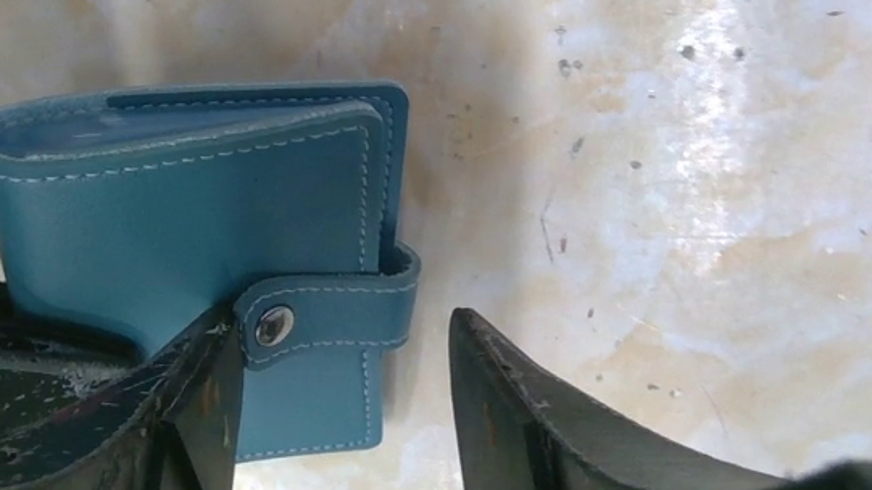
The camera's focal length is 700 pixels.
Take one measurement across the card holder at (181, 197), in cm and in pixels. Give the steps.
Actual size ~ 8.4 cm
Opposite edges: (9, 288), (416, 256)
Apparent size = sqrt((416 - 9)**2 + (288 - 256)**2) = 408 px
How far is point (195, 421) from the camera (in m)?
0.10
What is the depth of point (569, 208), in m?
0.16
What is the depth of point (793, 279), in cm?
15.6
